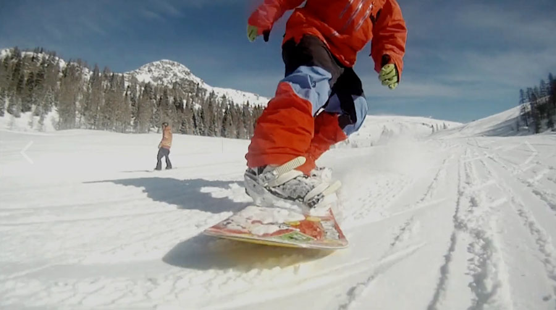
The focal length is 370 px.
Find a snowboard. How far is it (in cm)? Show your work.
Position in the image: (282, 228)
Endpoints: (205, 230), (342, 232)
Span in the image = √((342 - 205)² + (232 - 230)²) = 137 px
Real span ≈ 35.9 cm
Depth = focal length · real span / span in the image = 370 · 35.9 / 137 = 97.0 cm
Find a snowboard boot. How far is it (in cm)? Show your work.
Position in the image: (289, 186)
Endpoints: (244, 179), (335, 191)
Span in the image = √((335 - 244)² + (191 - 179)²) = 92 px
Real span ≈ 25.1 cm
Depth = focal length · real span / span in the image = 370 · 25.1 / 92 = 100.9 cm
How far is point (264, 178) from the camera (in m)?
1.009
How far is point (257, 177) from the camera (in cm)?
101.4
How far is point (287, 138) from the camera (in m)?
1.004
